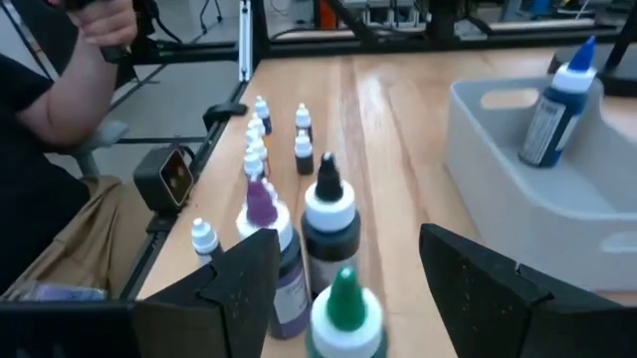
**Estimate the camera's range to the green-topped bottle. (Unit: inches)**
approximately 4.6 inches

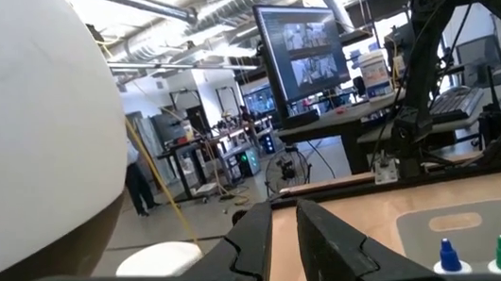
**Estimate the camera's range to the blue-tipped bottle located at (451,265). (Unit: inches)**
approximately 9.6 inches

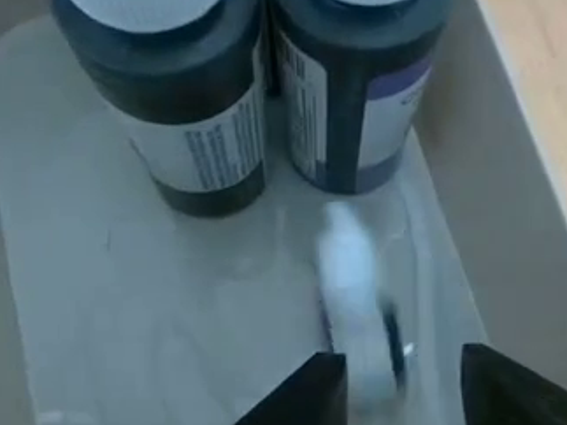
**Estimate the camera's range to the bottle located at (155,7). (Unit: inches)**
approximately 3.2 inches

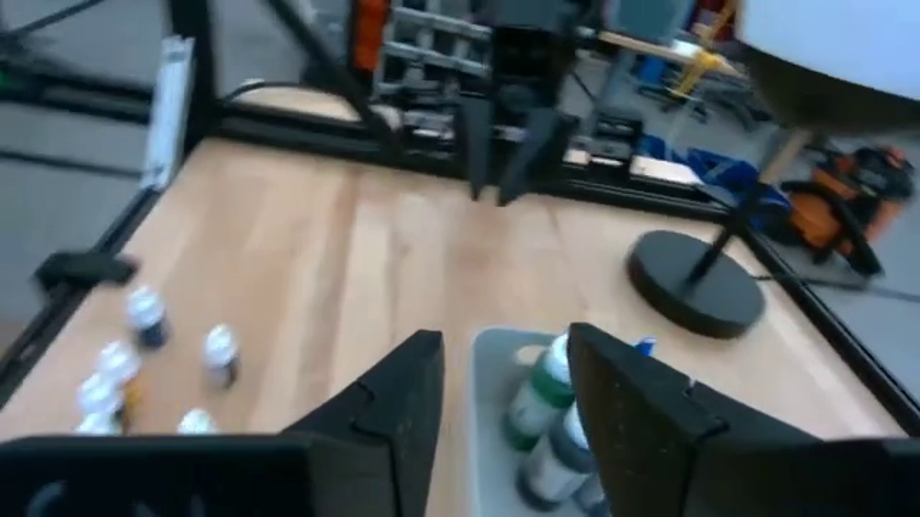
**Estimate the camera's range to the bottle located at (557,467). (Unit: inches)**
approximately 10.6 inches

